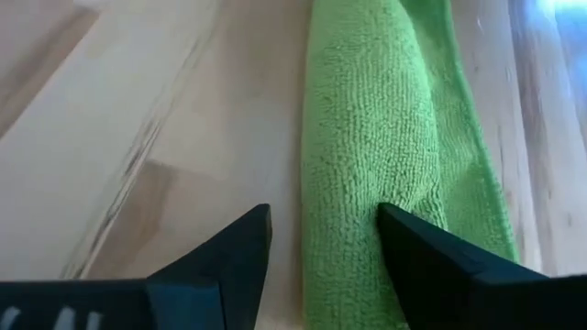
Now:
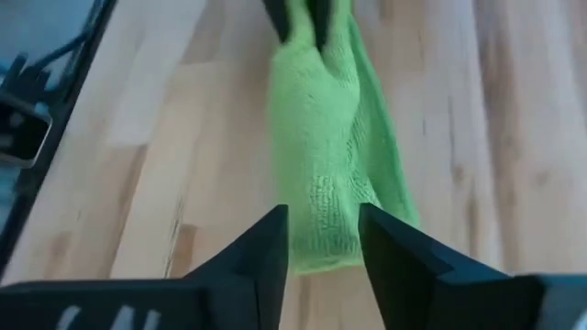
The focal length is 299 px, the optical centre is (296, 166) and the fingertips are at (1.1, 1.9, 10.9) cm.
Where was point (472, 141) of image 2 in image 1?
[518, 172]
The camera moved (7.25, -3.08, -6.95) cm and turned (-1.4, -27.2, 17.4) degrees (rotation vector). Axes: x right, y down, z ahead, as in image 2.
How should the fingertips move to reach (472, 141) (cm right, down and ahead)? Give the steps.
Match in image 1: (518, 172)
Lens distortion: small
Without the rotation = (518, 172) rotated by (1.4, 27.2, -17.4) degrees = (881, 12)
Disparity in x = 881 - 472 = 409 px
Pixels from centre = 881 - 296 = 585 px
Depth = (focal length · move right - pixels from centre · move ahead) / disparity = (299 · 7.25 - 585 · (-6.95)) / 409 = (2167.75 - (-4065.75)) / 409 = 6233.5 / 409 = 15.2 cm
Right of the camera = (x - centre x) · depth / focal length = (472 - 296) · 15.2 / 299 = 8.9 cm
Down from the camera = (y - centre y) · depth / focal length = (141 - 166) · 15.2 / 299 = -1.3 cm
From the fingertips = (right, down, depth) - fingertips = (8.9, -1.3, 15.2) - (1.1, 1.9, 10.9) = (7.8, -3.2, 4.3) cm
Between the fingers? no
